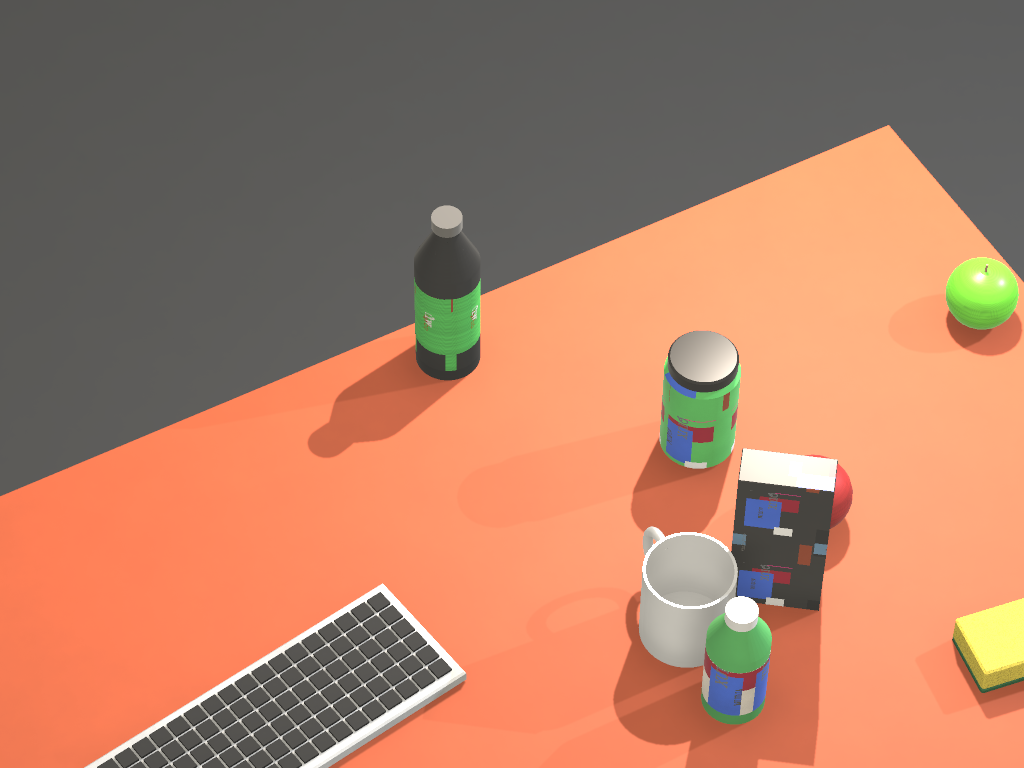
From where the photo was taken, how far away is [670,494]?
3.36 m

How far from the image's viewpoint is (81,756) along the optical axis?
316.5 cm

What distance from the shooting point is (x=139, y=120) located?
459.8 cm

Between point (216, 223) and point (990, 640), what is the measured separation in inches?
62.18

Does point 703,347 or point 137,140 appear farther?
point 137,140

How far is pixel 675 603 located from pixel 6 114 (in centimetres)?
166.4

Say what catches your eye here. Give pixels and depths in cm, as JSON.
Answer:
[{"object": "box", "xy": [782, 527], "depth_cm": 318.3}, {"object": "bottle", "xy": [447, 299], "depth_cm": 335.3}]

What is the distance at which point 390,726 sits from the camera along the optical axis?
3.18 metres

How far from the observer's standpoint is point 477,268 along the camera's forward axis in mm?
3349

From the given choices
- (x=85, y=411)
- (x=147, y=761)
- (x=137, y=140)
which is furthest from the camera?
(x=137, y=140)

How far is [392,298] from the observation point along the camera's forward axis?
173.43 inches

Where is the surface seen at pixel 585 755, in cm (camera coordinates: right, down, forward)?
(6.7, 34.0, 317.0)

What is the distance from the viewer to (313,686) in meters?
3.20

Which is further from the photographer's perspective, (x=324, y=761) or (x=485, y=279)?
(x=485, y=279)

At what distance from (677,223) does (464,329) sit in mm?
310

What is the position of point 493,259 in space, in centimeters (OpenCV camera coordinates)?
(-2.4, -16.0, 444.8)

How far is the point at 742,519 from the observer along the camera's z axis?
3.18m

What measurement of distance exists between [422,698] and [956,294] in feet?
2.31
